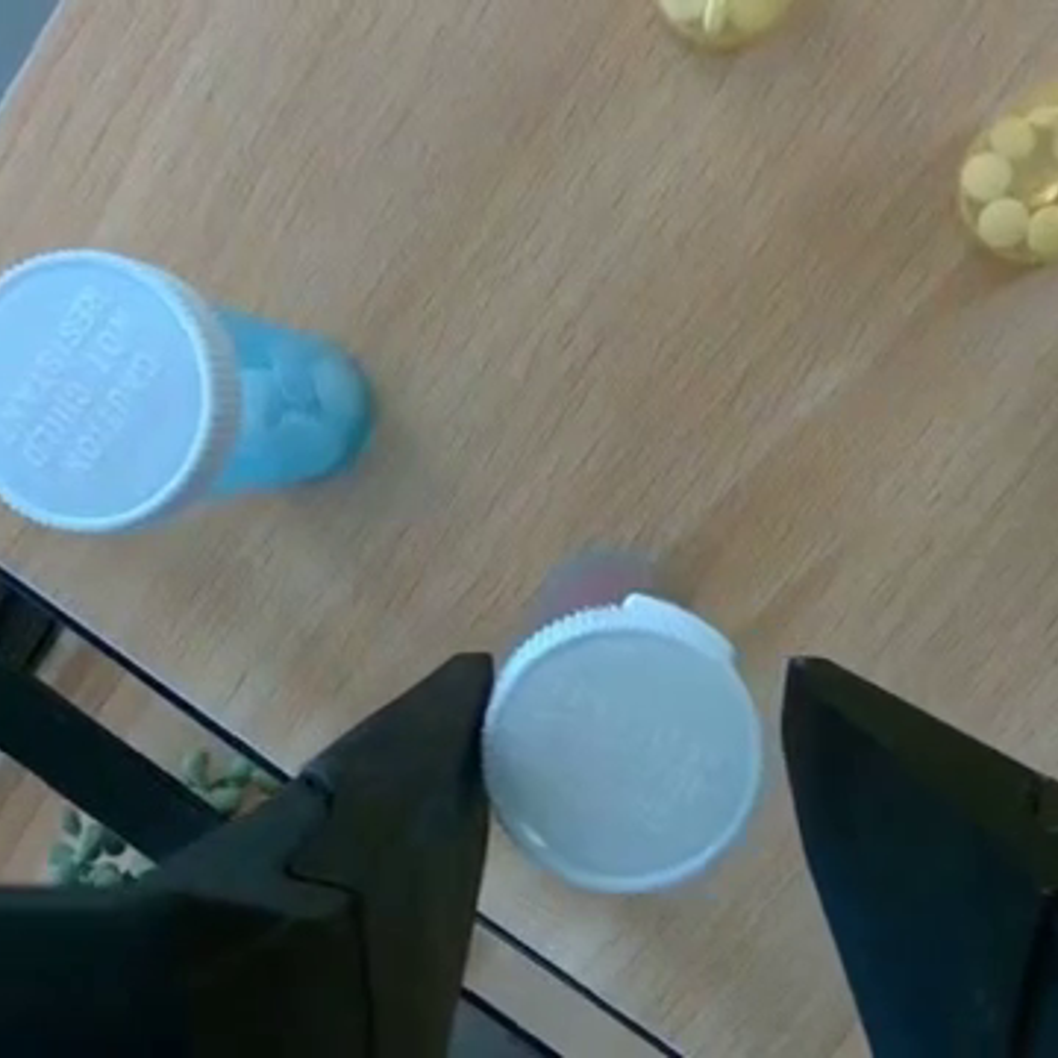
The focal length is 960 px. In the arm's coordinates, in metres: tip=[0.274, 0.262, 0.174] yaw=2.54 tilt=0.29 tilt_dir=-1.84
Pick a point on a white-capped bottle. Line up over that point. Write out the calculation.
White-capped bottle: pixel (624, 745)
Spot straight below the gripper: (658, 703)
Offset right in the image: about -0.003 m
Offset up in the image: about 0.003 m
Image right, in the arm's axes = (cos(yaw), sin(yaw)) = (cos(2.54), sin(2.54)) = (-0.824, 0.566)
Image up, in the arm's axes = (-sin(yaw), cos(yaw)) = (-0.566, -0.824)
Move = offset right * image right + offset up * image up = -0.003 * (-0.824, 0.566) + 0.003 * (-0.566, -0.824) = (0.001, -0.004) m
Goal = tip + move = (0.274, 0.262) + (0.001, -0.004) = (0.275, 0.258) m
Length of the move = sqrt(0.001^2 + (-0.004)^2) = 0.004 m
Lined up before the move (within 0.02 m)? 0.004 < 0.02, so yes
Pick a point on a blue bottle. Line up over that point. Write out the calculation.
Blue bottle: pixel (127, 389)
Spot straight below the gripper: (658, 703)
Offset right in the image: about -0.048 m
Offset up in the image: about 0.035 m
Image right, in the arm's axes = (cos(yaw), sin(yaw)) = (cos(2.54), sin(2.54)) = (-0.824, 0.566)
Image up, in the arm's axes = (-sin(yaw), cos(yaw)) = (-0.566, -0.824)
Move = offset right * image right + offset up * image up = -0.048 * (-0.824, 0.566) + 0.035 * (-0.566, -0.824) = (0.020, -0.056) m
Goal = tip + move = (0.274, 0.262) + (0.020, -0.056) = (0.294, 0.206) m
Length of the move = sqrt(0.020^2 + (-0.056)^2) = 0.059 m
Lined up before the move (within 0.02 m)? 0.059 >= 0.02, so no
